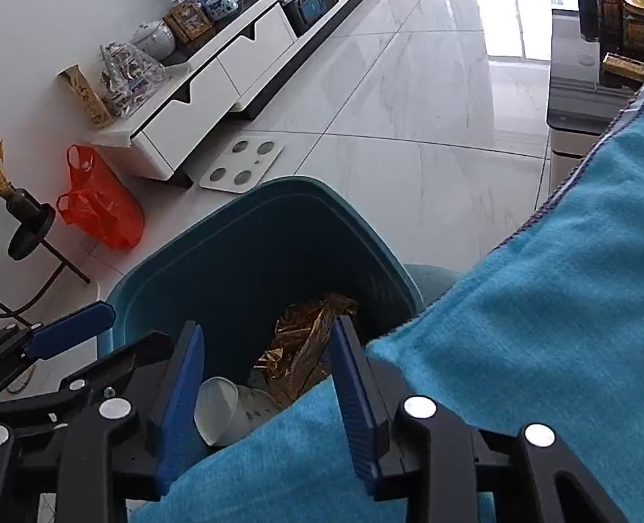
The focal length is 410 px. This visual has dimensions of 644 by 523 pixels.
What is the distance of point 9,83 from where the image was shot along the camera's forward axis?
1133mm

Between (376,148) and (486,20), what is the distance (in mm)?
1030

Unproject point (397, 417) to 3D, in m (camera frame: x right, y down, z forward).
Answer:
(0.017, 0.033, 0.083)

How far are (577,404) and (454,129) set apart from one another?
4.322ft

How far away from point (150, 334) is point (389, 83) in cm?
161.5

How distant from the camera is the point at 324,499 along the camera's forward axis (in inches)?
4.58

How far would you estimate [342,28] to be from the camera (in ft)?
6.678

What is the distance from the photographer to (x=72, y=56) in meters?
1.307

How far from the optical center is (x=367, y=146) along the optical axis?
1364mm

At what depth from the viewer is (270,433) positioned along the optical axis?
0.468 feet

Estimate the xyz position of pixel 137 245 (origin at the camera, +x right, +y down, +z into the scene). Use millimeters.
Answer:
(-717, -56, 1497)

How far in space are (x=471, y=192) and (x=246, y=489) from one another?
110.8cm

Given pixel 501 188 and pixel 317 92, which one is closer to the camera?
pixel 501 188

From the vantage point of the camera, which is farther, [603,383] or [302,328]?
[302,328]

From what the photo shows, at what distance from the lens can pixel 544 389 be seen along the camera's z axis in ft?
0.368

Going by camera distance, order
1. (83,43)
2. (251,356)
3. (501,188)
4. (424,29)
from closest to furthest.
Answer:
(251,356) → (501,188) → (83,43) → (424,29)

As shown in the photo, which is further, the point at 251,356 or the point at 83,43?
the point at 83,43

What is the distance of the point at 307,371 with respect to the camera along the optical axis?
0.324m

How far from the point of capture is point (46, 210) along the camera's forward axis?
1235mm

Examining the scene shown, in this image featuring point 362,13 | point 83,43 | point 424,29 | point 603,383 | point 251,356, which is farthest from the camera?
point 362,13

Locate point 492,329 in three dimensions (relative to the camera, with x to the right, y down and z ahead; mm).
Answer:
(58, 23, 130)

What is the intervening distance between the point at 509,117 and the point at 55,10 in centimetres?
178.0

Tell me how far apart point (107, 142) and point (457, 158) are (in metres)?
1.250
